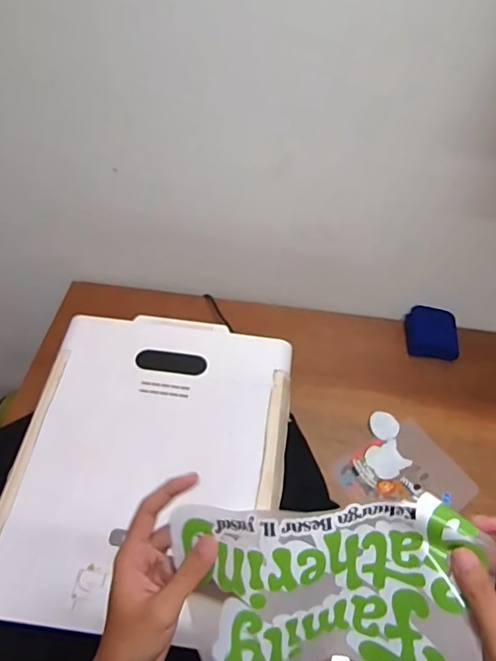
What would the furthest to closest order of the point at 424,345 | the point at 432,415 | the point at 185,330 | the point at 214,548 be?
the point at 424,345, the point at 432,415, the point at 185,330, the point at 214,548

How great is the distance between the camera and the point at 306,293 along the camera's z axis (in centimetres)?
124.6

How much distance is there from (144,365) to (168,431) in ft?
0.439

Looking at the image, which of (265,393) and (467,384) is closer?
(265,393)

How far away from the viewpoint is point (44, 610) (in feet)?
1.983

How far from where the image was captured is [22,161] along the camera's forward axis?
1.655m

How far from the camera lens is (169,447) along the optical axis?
750mm

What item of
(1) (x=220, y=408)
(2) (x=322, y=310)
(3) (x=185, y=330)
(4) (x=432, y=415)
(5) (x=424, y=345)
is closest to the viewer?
(1) (x=220, y=408)

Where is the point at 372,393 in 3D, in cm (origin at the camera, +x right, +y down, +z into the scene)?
(26.3, 13.5, 103.5)

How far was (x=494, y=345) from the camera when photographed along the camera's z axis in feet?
3.606

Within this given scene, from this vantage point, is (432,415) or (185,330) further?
(432,415)

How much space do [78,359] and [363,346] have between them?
2.072 ft

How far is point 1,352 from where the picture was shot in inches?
71.44

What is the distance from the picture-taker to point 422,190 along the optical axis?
1.056 meters

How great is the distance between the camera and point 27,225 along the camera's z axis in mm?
1746

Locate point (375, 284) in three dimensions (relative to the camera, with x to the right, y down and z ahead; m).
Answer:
(0.299, -0.103, 1.175)

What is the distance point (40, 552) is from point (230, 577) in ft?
1.388

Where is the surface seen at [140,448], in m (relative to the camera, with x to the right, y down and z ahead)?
(-0.167, 0.185, 0.749)

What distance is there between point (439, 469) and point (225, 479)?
450 mm

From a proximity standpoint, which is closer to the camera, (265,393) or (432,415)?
(265,393)

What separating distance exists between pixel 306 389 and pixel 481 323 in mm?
426

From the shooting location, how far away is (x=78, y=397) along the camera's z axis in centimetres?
78.6

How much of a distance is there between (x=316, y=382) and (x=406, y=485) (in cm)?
27.5
